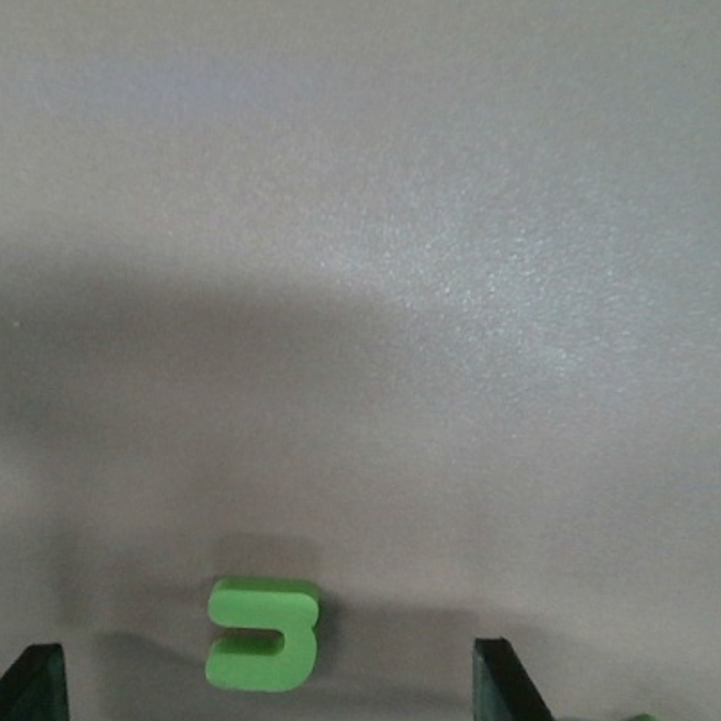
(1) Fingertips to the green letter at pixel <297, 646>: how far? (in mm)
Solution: 15 mm
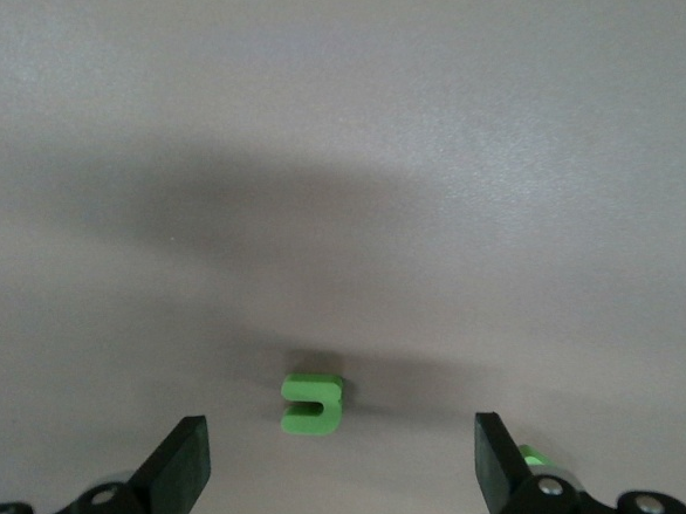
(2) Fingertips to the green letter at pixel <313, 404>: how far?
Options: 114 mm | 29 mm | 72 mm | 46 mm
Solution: 29 mm
